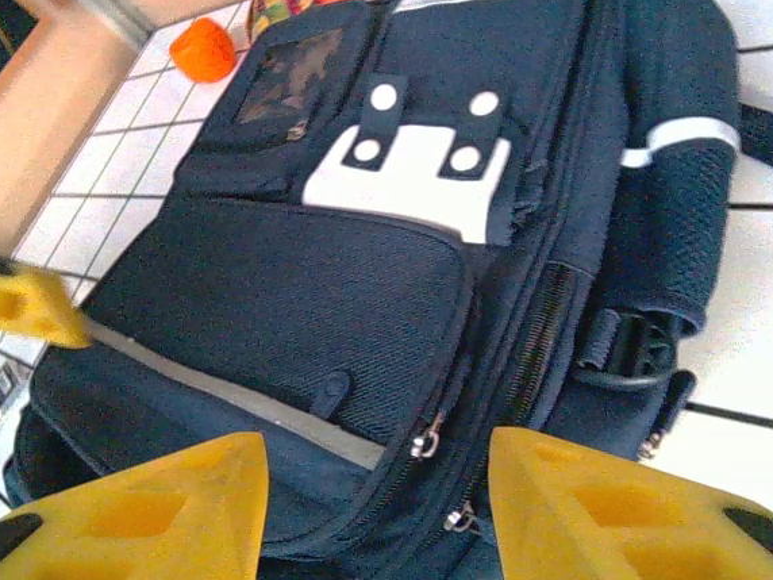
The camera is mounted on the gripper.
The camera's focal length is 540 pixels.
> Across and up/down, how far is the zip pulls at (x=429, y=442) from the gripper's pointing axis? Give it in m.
Move 0.021 m to the right and 0.072 m down.
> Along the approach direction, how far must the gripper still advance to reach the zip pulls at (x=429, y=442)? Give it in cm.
Approx. 7.5 cm.
